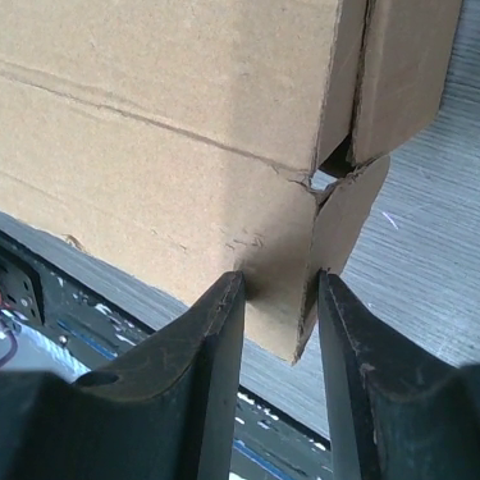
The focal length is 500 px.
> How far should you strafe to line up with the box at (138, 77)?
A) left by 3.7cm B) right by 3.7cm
A
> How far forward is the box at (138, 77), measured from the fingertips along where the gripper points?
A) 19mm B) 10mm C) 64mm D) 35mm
D
